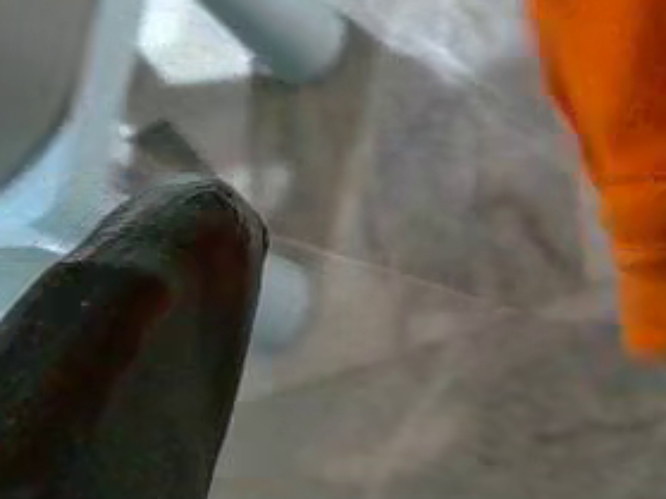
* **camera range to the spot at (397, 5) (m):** 0.97
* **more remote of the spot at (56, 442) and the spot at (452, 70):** spot at (452, 70)
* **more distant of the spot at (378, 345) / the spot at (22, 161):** spot at (378, 345)
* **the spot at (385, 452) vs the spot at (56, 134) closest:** spot at (56, 134)
